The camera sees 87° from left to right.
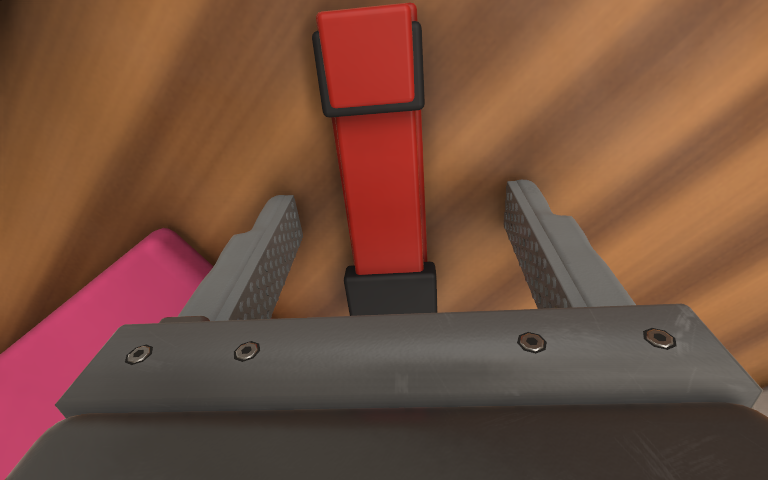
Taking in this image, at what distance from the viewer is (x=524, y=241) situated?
13.3 centimetres

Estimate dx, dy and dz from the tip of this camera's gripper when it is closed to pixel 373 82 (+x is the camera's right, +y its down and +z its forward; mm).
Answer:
(-10, -37, -36)

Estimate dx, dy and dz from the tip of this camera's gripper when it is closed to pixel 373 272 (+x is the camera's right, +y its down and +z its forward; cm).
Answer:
(-1.1, 2.5, 0.1)

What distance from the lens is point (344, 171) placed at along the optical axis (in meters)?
0.147

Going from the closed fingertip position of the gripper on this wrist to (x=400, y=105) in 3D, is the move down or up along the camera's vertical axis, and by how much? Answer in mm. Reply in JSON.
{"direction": "up", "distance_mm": 31}

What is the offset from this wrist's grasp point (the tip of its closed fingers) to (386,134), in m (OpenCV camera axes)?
(-0.005, -0.024, -0.023)

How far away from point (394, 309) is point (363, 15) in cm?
10.9

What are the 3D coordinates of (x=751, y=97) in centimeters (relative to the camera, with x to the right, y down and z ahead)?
(12.4, -4.8, 13.7)

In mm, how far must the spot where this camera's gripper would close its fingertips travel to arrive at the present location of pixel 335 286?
50

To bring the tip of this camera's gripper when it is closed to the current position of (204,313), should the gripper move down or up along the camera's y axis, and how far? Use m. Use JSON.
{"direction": "down", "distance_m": 0.031}

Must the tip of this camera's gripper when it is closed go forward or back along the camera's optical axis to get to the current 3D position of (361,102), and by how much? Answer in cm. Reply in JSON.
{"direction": "back", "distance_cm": 3.3}

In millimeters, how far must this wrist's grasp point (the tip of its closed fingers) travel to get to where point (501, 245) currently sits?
46

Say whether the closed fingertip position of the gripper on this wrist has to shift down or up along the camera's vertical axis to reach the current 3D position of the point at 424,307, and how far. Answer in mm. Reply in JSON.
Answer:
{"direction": "down", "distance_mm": 40}

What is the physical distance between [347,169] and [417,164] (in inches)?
1.00

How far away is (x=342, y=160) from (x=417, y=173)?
0.090ft

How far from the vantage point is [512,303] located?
18.7cm

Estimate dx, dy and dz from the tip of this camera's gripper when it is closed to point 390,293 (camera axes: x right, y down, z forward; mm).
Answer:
(-4, 34, 3)

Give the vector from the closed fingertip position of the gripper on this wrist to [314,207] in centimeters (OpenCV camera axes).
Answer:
(-3.5, -0.1, 0.2)

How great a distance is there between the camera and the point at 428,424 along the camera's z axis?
0.057 m

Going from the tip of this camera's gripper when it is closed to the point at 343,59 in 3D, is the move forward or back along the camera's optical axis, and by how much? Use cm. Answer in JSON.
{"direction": "back", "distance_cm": 3.9}
